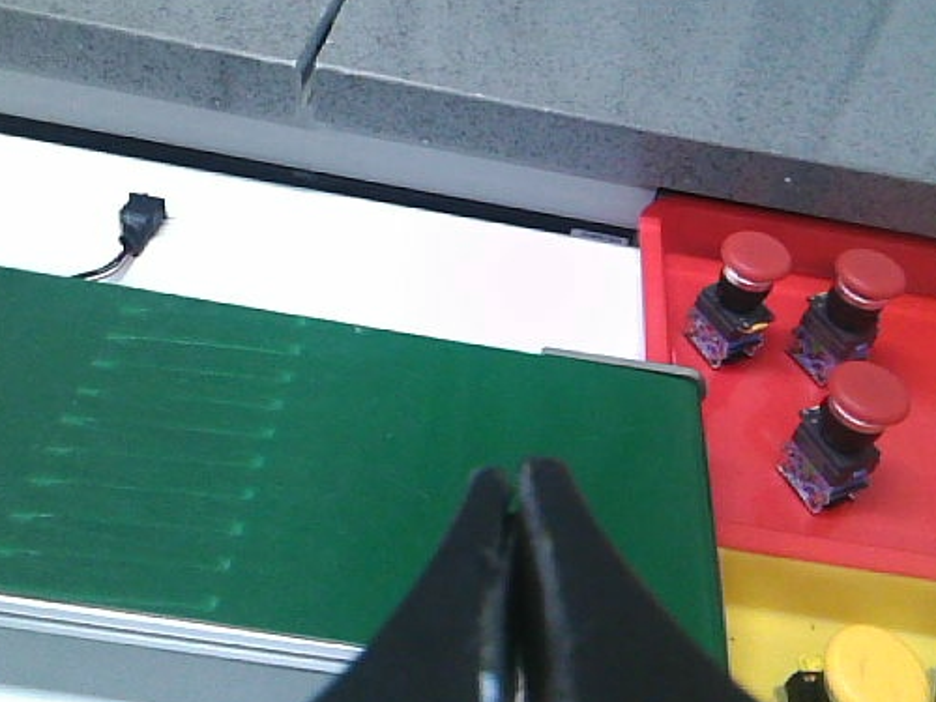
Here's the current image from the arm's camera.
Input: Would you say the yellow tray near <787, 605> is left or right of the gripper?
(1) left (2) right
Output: 2
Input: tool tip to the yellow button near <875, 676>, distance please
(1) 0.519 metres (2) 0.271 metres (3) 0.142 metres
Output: 2
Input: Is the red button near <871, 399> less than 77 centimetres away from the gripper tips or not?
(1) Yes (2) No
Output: 1
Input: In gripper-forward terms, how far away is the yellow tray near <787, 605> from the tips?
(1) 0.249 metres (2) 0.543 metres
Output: 1
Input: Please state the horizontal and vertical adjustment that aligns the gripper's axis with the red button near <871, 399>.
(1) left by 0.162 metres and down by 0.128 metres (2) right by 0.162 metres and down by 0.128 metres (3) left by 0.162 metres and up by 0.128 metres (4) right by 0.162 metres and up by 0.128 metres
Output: 2
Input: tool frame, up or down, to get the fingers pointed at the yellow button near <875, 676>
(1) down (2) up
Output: 1
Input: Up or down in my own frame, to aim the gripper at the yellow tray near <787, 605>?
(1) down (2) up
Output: 1
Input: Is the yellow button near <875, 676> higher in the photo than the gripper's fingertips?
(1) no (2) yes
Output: 1
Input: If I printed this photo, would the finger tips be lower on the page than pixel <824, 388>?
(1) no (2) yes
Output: 2
